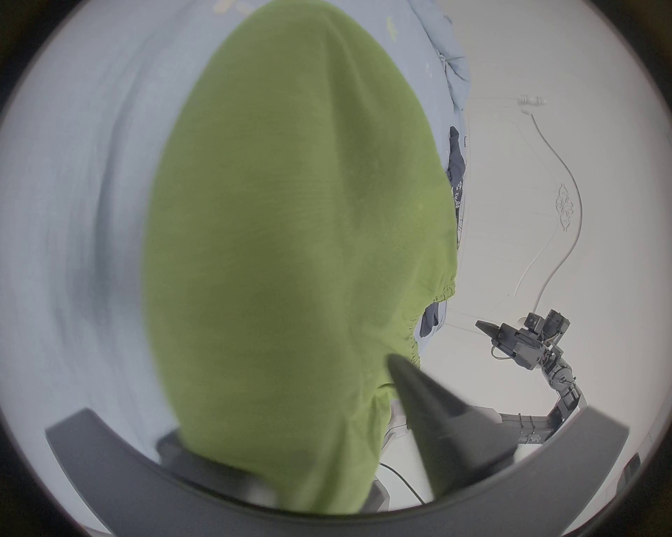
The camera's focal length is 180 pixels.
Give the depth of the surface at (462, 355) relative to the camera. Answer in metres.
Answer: 0.719 m.
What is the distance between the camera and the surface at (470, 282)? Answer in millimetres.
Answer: Roughly 736 mm from the viewpoint.
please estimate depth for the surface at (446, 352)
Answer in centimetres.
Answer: I'd estimate 77.2 cm.
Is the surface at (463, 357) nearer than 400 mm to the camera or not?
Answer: no
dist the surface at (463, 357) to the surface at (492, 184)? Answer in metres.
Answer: Estimated: 0.866 m.
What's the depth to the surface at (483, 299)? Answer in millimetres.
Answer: Maybe 690 mm.
